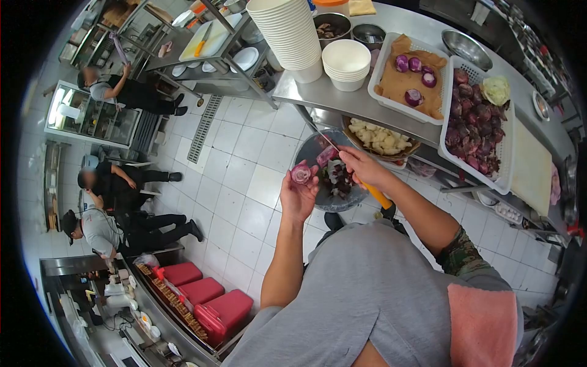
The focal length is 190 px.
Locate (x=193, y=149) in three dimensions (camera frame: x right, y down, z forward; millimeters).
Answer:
(-1345, -435, 1947)

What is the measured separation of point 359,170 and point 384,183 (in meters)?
0.06

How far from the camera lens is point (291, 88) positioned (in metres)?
0.62

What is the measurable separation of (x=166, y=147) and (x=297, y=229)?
2636 millimetres

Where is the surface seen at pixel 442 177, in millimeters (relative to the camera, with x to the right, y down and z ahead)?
(987, -61, 1094)

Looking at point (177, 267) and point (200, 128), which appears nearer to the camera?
point (177, 267)

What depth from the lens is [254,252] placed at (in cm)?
160.7

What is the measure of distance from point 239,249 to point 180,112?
6.384ft

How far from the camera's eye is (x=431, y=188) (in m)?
1.32

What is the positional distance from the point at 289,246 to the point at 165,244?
82.66 inches

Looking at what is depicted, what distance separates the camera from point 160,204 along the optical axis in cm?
203.0

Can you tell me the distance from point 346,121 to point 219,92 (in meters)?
1.78

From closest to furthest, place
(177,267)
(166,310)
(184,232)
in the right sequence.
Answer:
(166,310) < (177,267) < (184,232)

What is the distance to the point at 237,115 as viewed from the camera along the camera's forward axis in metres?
1.77

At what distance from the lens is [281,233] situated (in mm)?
453

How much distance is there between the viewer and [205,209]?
1.81 m

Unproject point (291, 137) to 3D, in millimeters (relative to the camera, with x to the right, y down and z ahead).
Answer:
(-123, -416, 1602)

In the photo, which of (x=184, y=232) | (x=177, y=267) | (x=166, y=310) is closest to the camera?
(x=166, y=310)

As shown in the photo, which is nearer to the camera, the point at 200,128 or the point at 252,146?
the point at 252,146

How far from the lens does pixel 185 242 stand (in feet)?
6.27

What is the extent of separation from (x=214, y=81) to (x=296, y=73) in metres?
1.57

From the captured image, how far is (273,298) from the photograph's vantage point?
1.216 ft
